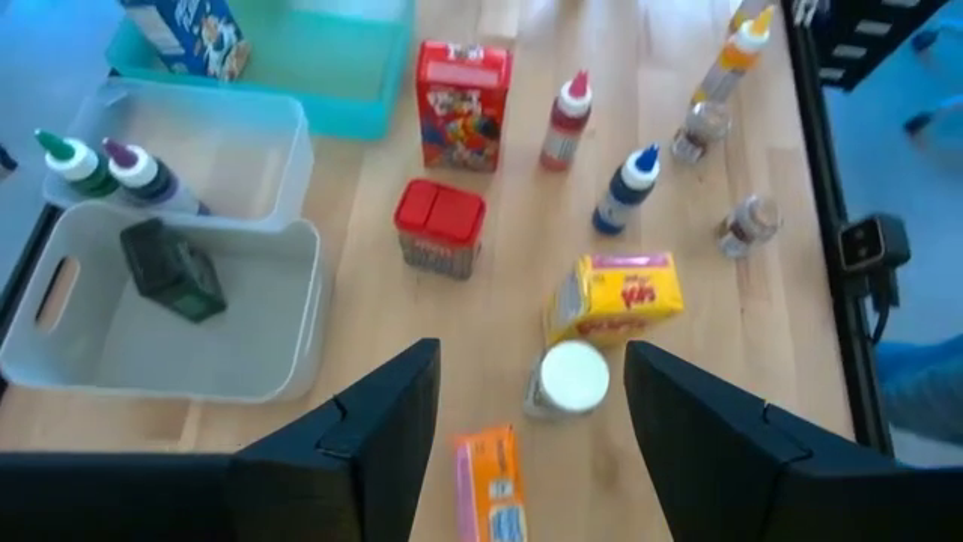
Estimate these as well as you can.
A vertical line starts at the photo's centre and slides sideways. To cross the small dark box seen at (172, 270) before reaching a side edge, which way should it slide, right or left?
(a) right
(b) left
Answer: b
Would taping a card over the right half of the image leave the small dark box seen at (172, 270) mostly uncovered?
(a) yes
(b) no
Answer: a
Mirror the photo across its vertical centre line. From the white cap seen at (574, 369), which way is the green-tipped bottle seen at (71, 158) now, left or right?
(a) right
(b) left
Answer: a
